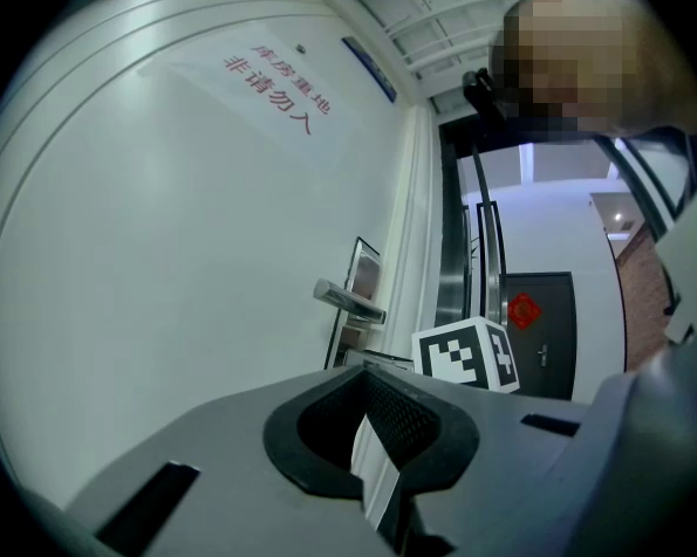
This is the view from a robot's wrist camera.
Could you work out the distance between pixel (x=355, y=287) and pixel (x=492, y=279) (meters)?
0.47m
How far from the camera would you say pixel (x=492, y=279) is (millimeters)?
Roughly 455mm.
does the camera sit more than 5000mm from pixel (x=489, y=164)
No.
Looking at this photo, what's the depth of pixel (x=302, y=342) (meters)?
The camera is 0.22m from pixel (x=302, y=342).
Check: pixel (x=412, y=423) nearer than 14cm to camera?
Yes.
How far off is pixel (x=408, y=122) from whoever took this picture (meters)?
Around 0.53m.
